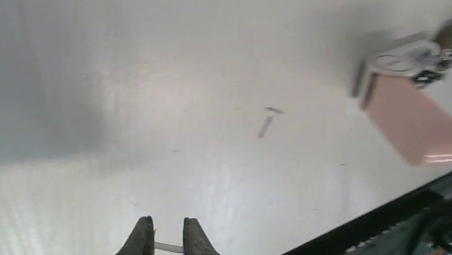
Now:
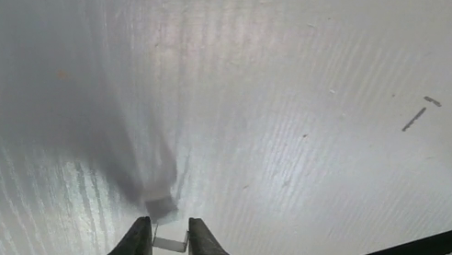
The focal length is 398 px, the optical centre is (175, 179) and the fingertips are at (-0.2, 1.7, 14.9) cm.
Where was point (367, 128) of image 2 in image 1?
[227, 139]
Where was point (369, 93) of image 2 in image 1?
[218, 109]
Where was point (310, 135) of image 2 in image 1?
[181, 150]
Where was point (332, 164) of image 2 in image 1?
[210, 174]
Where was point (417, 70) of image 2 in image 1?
[250, 86]
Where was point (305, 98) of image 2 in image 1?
[165, 120]
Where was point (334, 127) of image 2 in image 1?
[198, 141]
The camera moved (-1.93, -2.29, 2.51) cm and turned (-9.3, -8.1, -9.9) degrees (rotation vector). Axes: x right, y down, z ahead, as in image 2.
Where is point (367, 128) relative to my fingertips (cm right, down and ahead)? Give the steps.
Match in image 1: (227, 139)
Lens distortion: small
With the camera's turn undone = (227, 139) rotated by (9.3, 8.1, 9.9) degrees = (300, 85)
Parallax in x = 300 - 367 = -67 px
Pixels from centre = 300 - 175 = 125 px
Depth = (focal length * move right - pixels from centre * move ahead) / parallax = (398 * (-1.93) - 125 * 2.51) / (-67) = (-768.14 - 313.75) / (-67) = -1081.89 / (-67) = 16.1 cm
Right of the camera = (x - centre x) * depth / focal length = (367 - 175) * 16.1 / 398 = 7.8 cm
Down from the camera = (y - centre y) * depth / focal length = (128 - 179) * 16.1 / 398 = -2.1 cm
Offset = (right, down, depth) - fingertips = (7.8, -2.1, 16.1) - (-0.2, 1.7, 14.9) = (8.0, -3.8, 1.2) cm
If I closed now, would that point be between the fingertips? no
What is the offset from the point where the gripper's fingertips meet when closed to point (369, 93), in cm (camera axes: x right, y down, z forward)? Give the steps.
Match in image 1: (218, 109)
Lens distortion: small
With the camera's turn undone = (218, 109) rotated by (9.3, 8.1, 9.9) degrees = (297, 51)
Parallax in x = 297 - 369 = -72 px
Pixels from centre = 297 - 175 = 122 px
Depth = (focal length * move right - pixels from centre * move ahead) / parallax = (398 * (-1.93) - 122 * 2.51) / (-72) = (-768.14 - 306.22) / (-72) = -1074.36 / (-72) = 14.9 cm
Right of the camera = (x - centre x) * depth / focal length = (369 - 175) * 14.9 / 398 = 7.3 cm
Down from the camera = (y - centre y) * depth / focal length = (93 - 179) * 14.9 / 398 = -3.2 cm
Offset = (right, down, depth) - fingertips = (7.3, -3.2, 14.9) - (-0.2, 1.7, 14.9) = (7.5, -4.9, 0.0) cm
If I closed now, would that point be between the fingertips? no
